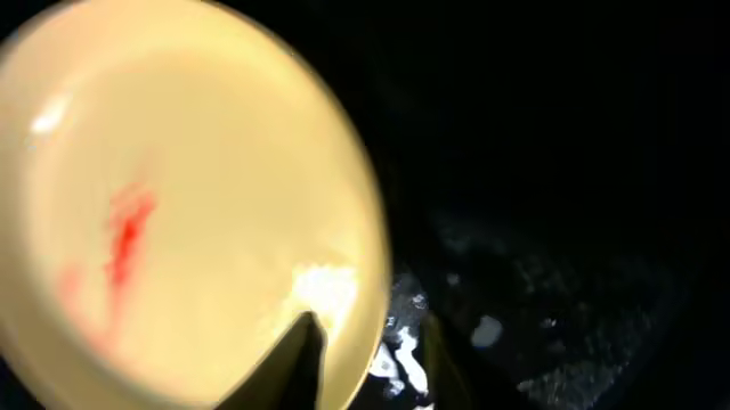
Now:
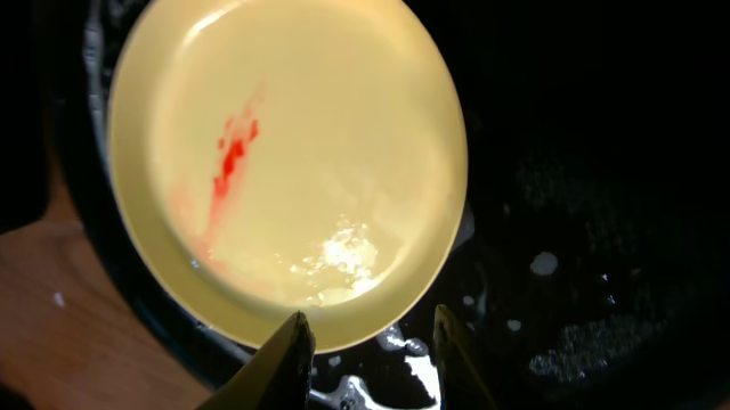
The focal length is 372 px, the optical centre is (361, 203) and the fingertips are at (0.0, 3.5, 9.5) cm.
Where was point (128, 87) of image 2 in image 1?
out of view
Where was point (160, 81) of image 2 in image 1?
[24, 161]
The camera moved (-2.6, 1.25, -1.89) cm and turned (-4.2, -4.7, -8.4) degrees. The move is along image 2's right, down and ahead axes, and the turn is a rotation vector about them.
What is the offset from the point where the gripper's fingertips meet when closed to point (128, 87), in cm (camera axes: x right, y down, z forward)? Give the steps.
In image 1: out of view, so can't triangulate
Depth by eye: about 18.7 cm
Right of the camera: about -11.9 cm
Down from the camera: about -5.9 cm
Offset = (right, down, depth) - fingertips = (-11.9, -5.9, 18.7) - (0.0, 3.5, 9.5) = (-11.9, -9.4, 9.2) cm
Between the fingers? no
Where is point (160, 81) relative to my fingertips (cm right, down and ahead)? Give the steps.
In image 1: (24, 161)
Lens distortion: small
Corrected for the turn = (24, 161) rotated by (4.2, 4.7, 8.4) degrees = (82, 93)
Parallax in x = 82 - 160 = -78 px
Pixels from centre = 82 - 361 = -279 px
Depth = (focal length * move right - pixels from centre * move ahead) / parallax = (372 * (-2.6) - (-279) * (-1.89)) / (-78) = (-967.2 - 527.31) / (-78) = -1494.51 / (-78) = 19.2 cm
Right of the camera: about -10.6 cm
Down from the camera: about -6.4 cm
Offset = (right, down, depth) - fingertips = (-10.6, -6.4, 19.2) - (0.0, 3.5, 9.5) = (-10.6, -9.9, 9.7) cm
Between the fingers? no
